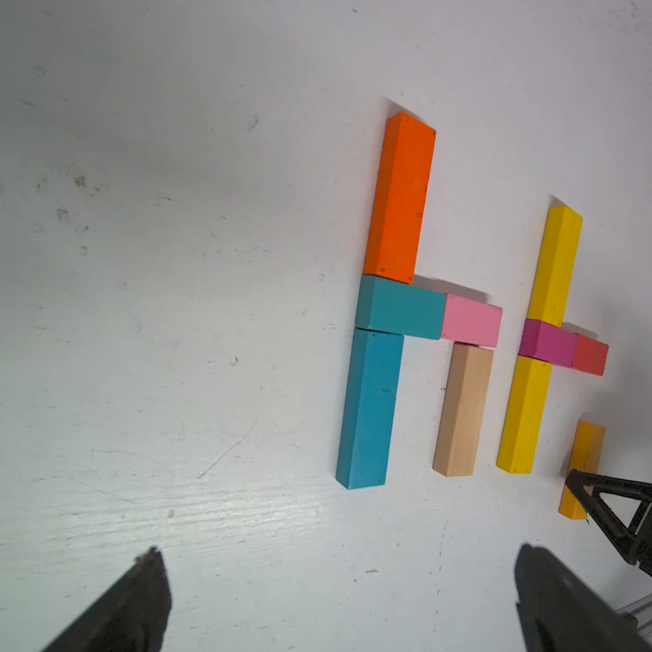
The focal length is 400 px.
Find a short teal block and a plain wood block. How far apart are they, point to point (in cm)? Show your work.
Short teal block: at (397, 308), depth ≈ 24.2 cm
Plain wood block: at (469, 375), depth ≈ 28.5 cm
Difference in the image plane ≈ 6.9 cm
Depth difference = 28.5 - 24.2 = 4.3 cm
Total distance = sqrt(difference in the image plane^2 + depth difference^2) = sqrt(6.9^2 + 4.3^2) = 8.1 cm
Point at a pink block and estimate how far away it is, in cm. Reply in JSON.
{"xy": [473, 318], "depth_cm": 28.0}
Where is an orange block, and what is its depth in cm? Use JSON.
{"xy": [409, 139], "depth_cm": 23.4}
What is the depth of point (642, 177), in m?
0.420
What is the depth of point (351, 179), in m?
0.230
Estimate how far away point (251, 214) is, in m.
0.202
